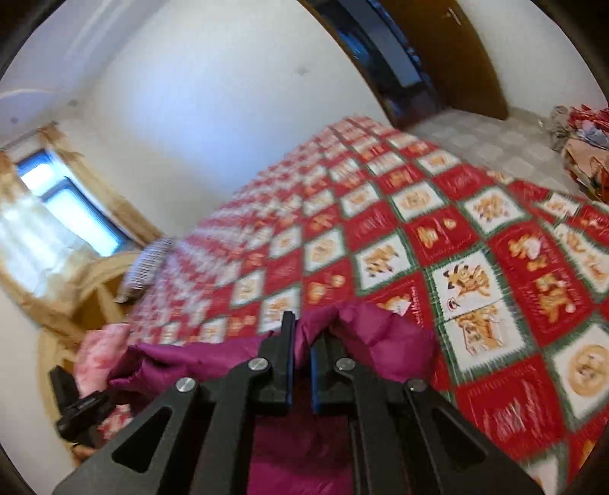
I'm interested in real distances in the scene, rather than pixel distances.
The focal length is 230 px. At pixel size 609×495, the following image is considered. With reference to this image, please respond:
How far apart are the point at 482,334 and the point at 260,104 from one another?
219.9 cm

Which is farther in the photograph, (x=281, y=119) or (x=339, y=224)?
(x=281, y=119)

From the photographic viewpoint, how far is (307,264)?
0.44 metres

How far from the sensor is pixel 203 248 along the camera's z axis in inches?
39.77

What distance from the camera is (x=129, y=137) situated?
1.70 meters

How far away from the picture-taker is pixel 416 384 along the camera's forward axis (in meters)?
0.06

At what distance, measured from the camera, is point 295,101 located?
1.73 m

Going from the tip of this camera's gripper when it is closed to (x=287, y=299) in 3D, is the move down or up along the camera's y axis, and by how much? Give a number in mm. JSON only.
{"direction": "down", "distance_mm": 34}

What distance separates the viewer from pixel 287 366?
0.262ft

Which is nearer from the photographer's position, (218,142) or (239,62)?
(239,62)

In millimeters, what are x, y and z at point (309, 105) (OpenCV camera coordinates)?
(97, -1374, 1759)

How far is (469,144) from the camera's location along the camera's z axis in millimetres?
1189

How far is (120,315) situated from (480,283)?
1928 mm

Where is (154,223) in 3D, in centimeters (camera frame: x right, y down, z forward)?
(-147.7, -36.7, 204.9)

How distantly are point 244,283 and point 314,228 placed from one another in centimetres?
20.5

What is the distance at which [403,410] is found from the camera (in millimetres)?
59

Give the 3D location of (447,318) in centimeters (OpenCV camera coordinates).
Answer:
(15.7, 6.2, 20.5)

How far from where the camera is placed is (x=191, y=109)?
167.9 cm

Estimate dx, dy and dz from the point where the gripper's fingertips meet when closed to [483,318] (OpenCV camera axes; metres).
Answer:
(0.186, 0.023, 0.045)

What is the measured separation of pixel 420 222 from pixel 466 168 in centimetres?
15.9

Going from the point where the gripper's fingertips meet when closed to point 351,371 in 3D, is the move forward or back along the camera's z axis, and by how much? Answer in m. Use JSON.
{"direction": "back", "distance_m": 0.056}

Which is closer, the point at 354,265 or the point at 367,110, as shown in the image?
the point at 354,265

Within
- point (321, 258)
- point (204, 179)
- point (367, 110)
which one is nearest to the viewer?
point (321, 258)

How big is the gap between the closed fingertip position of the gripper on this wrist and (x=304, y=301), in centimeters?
24.9

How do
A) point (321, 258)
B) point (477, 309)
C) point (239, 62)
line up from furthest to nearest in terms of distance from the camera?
point (239, 62) > point (321, 258) > point (477, 309)

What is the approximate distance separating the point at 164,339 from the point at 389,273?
0.71 metres

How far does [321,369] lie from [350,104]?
2.26 metres
